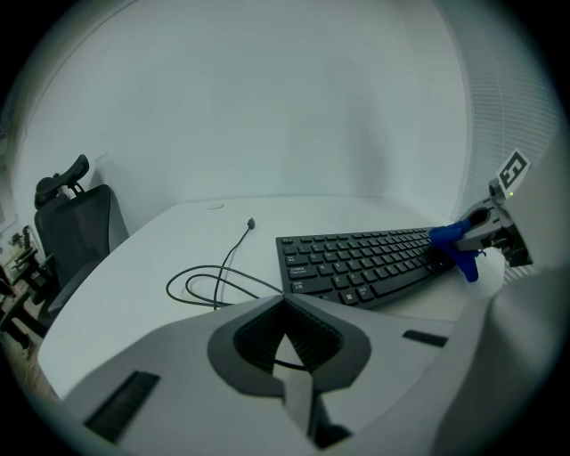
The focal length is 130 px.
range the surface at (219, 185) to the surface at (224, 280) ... 41.1 centimetres.
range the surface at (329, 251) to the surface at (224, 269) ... 14.1 centimetres.
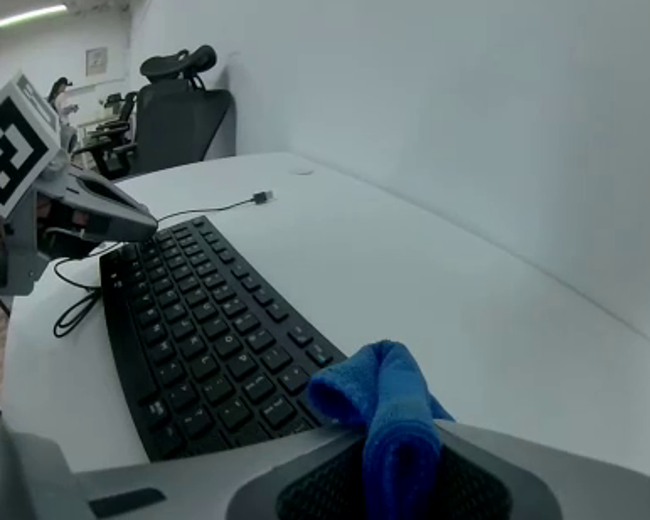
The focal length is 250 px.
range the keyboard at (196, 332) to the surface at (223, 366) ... 3.7 centimetres.
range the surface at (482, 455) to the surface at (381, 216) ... 37.9 centimetres.
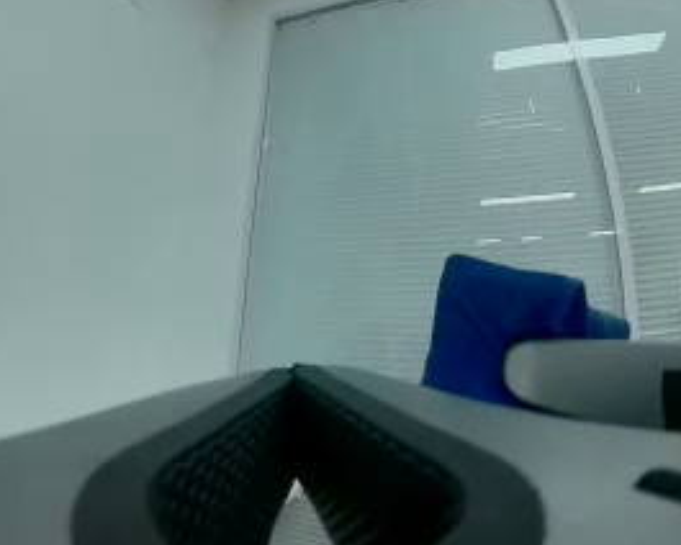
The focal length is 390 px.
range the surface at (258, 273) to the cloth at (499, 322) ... 110.8 centimetres.
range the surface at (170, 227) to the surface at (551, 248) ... 114.5 centimetres.
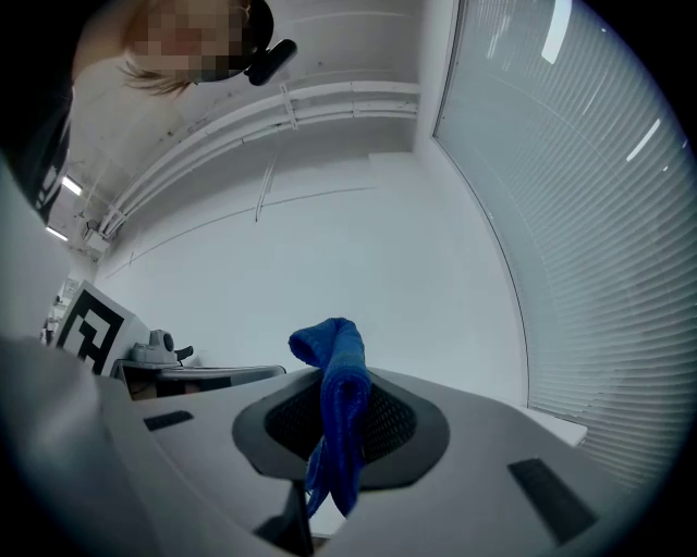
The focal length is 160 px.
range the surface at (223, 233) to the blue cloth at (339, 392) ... 136.0 centimetres.
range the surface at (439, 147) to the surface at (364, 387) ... 128.2 centimetres.
